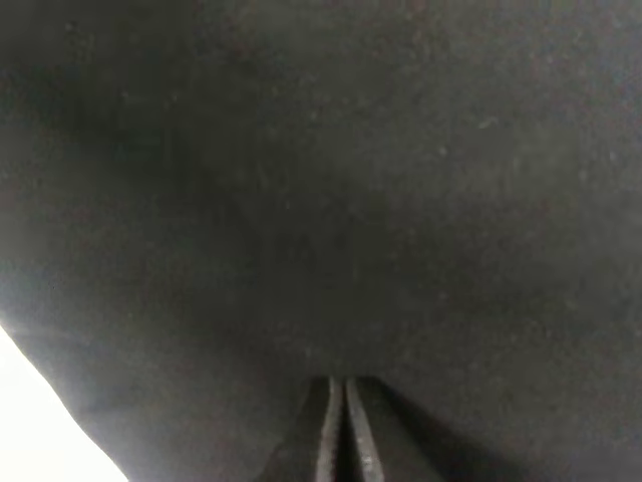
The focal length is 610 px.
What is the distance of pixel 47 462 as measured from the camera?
0.502 ft

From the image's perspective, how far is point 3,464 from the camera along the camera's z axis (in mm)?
157
